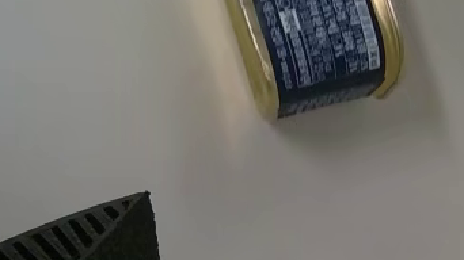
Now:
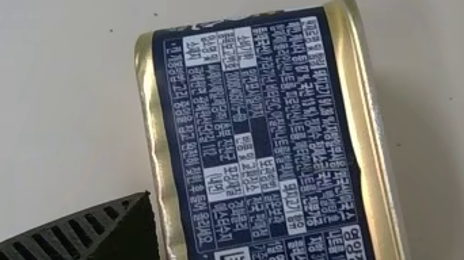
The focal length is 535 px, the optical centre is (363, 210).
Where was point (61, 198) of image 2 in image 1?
out of view
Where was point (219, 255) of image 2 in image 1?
out of view
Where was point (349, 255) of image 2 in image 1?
out of view
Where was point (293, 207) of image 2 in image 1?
out of view
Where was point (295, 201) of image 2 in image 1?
out of view
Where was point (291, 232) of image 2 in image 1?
out of view
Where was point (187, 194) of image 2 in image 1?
out of view
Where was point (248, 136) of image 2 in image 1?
out of view
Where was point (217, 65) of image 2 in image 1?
out of view
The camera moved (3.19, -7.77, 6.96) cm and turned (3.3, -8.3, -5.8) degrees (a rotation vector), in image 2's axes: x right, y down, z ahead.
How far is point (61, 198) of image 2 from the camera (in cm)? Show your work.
Match in image 1: out of view, so can't triangulate
Depth by eye ≈ 15.8 cm
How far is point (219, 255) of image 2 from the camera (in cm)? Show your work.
Match in image 1: out of view, so can't triangulate
Depth by eye ≈ 11.2 cm
